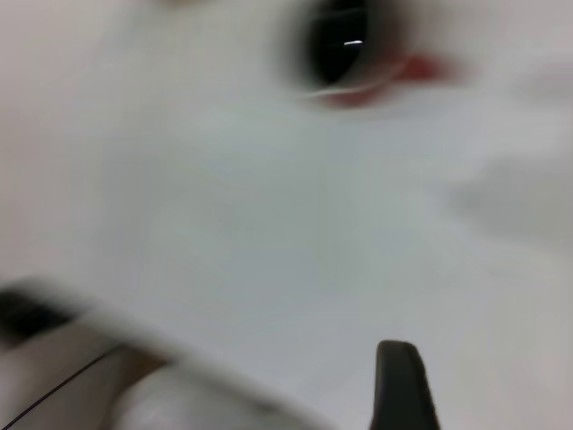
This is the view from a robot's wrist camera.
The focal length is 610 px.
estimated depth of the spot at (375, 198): 19.3 inches
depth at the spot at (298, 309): 20.6 inches
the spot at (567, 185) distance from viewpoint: 17.2 inches
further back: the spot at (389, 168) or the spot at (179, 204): the spot at (179, 204)
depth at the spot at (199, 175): 21.6 inches
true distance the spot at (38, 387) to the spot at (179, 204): 9.9 inches
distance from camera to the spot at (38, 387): 24.7 inches
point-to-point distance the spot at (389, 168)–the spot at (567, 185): 5.1 inches
